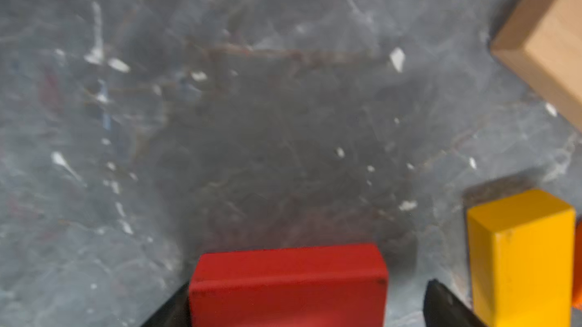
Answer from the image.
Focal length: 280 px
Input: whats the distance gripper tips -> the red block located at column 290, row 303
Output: 1.7 centimeters
